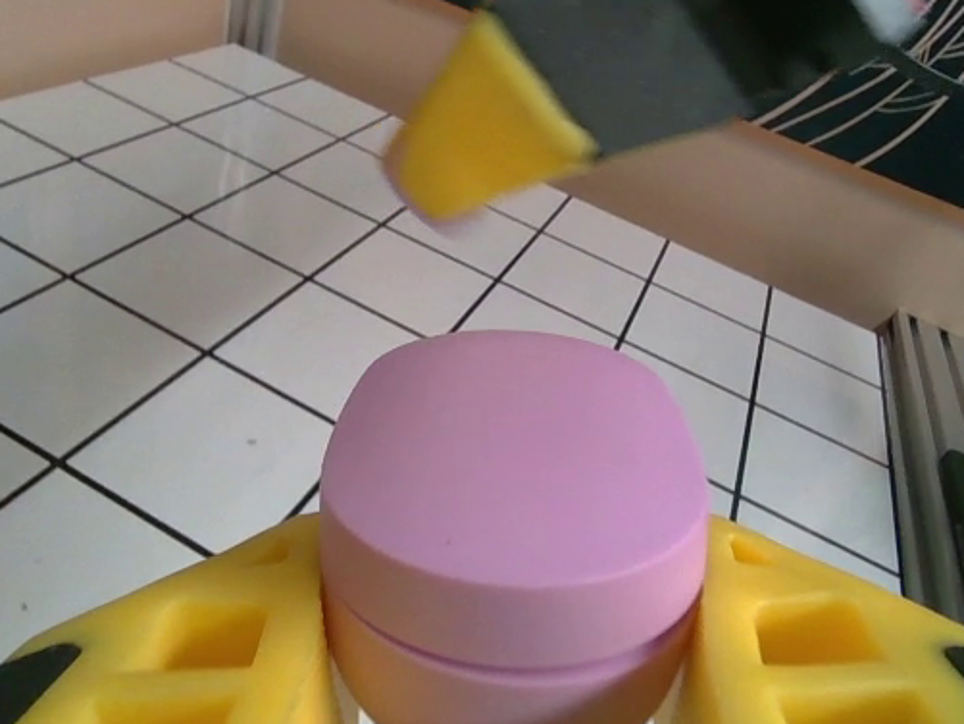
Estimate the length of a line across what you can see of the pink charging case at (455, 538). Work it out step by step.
Actual span ≈ 3.5 cm
Endpoints: (320, 538), (705, 538)
Apparent span = 705 - 320 = 385 px
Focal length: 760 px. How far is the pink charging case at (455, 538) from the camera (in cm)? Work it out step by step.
Depth = focal length × actual span / apparent span = 760 × 3.5 / 385 = 6.9 cm
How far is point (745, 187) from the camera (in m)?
0.728
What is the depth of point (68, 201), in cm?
49.8
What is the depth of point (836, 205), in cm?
70.4
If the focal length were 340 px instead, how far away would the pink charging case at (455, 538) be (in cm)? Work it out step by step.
Depth = focal length × actual span / apparent span = 340 × 3.5 / 385 = 3.1 cm
